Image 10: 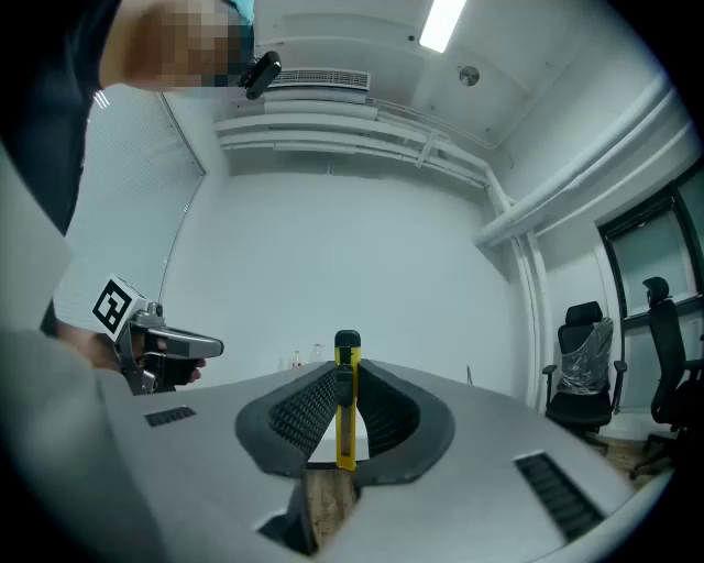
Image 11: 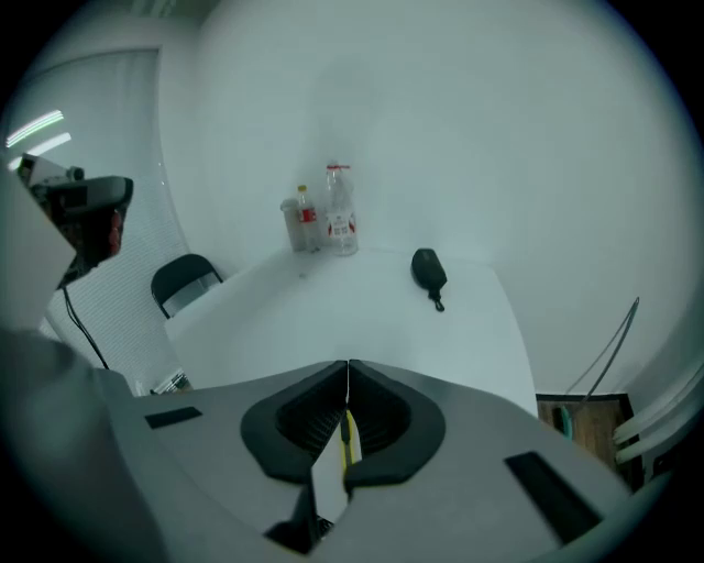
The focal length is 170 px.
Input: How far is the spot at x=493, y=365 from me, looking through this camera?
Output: 0.20 m
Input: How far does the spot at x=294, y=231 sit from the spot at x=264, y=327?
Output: 0.44 m
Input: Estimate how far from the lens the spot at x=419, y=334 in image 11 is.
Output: 0.28 m
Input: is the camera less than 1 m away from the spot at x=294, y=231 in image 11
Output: yes
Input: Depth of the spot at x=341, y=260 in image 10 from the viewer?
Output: 1.35 m
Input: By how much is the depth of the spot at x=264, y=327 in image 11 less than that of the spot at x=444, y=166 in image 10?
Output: 1.20 m
